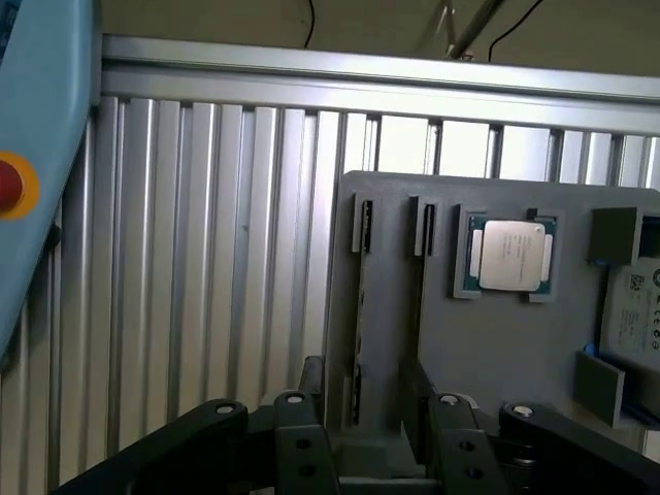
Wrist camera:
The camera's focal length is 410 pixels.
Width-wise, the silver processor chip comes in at 37 millimeters.
